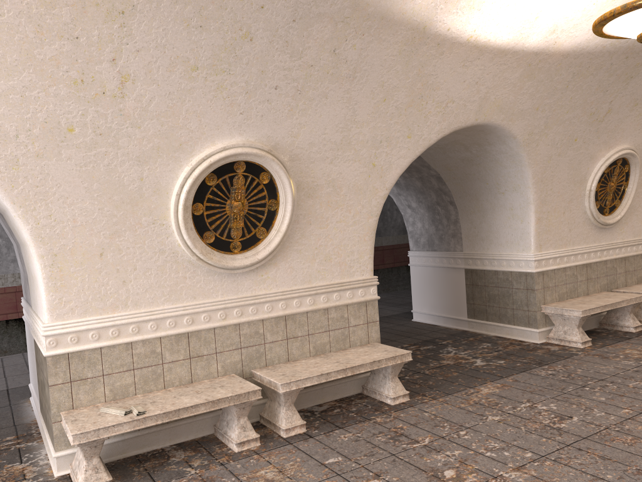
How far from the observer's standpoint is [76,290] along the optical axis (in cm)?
454

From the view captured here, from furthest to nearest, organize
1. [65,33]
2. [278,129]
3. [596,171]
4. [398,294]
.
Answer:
1. [398,294]
2. [596,171]
3. [278,129]
4. [65,33]

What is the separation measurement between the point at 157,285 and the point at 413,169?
4.99 m

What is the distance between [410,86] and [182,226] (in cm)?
257

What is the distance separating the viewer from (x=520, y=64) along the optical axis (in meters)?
5.89

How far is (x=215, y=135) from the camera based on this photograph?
4751 millimetres

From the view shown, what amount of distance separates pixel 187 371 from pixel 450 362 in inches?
135

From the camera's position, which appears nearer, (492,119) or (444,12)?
(444,12)

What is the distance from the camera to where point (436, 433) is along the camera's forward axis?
15.7 ft

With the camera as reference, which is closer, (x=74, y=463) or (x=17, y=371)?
(x=74, y=463)

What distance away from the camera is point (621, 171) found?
8.28 meters

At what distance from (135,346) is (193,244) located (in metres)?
1.00

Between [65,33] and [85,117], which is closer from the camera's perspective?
[65,33]

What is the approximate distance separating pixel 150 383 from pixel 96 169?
6.19ft

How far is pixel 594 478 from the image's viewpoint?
3.82 metres

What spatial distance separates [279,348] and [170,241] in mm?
1530

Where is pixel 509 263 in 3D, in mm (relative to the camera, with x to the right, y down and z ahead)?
(2683, 326, 7918)

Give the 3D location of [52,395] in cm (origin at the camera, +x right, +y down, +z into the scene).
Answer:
(-215, 124, 446)

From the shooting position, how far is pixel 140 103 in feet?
14.0

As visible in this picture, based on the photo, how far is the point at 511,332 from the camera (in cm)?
798

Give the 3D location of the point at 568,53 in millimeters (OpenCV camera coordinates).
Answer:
(2694, -2040, 6041)

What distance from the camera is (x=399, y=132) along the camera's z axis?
18.9 ft

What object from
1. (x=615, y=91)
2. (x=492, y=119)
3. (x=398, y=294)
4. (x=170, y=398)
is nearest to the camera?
(x=170, y=398)
